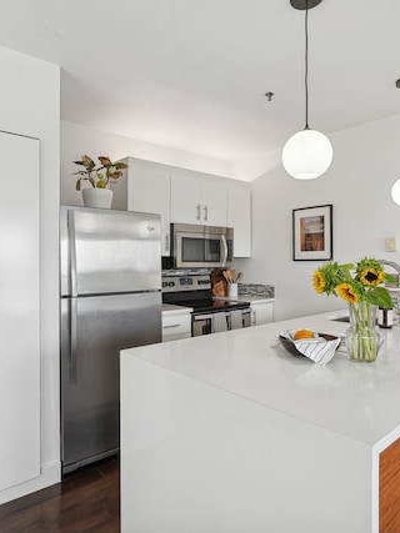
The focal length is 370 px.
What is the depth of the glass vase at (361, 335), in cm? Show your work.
Edges: (363, 301), (363, 362)
Actual size ≈ 22.3 cm
Size in pixels = 362 − 301 = 61 px
Distance = focal length × actual size / size in pixels = 370 × 22.3 / 61 = 135.3 cm
